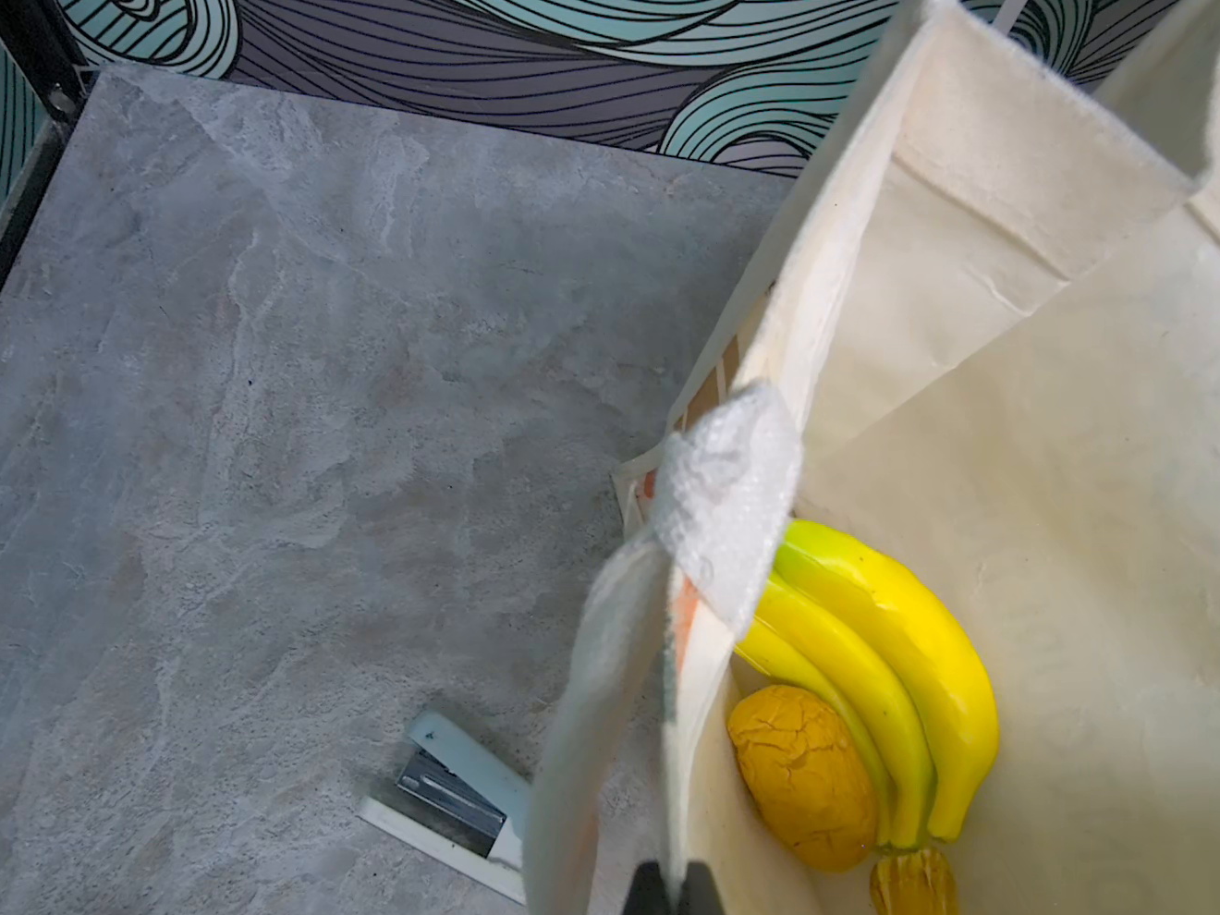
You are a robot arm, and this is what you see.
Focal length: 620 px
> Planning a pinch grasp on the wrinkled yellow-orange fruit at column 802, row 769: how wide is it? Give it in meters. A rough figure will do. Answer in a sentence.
The estimated width of the wrinkled yellow-orange fruit at column 802, row 769 is 0.05m.
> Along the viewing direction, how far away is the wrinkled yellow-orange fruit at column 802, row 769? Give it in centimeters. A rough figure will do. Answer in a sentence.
The estimated depth of the wrinkled yellow-orange fruit at column 802, row 769 from the camera is 30cm.
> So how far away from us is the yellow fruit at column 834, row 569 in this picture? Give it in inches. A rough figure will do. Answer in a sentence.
The yellow fruit at column 834, row 569 has a depth from the camera of 11in.
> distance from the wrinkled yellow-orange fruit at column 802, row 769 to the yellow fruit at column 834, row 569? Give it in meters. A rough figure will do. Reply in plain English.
Straight-line distance, the wrinkled yellow-orange fruit at column 802, row 769 to the yellow fruit at column 834, row 569: 0.09m.
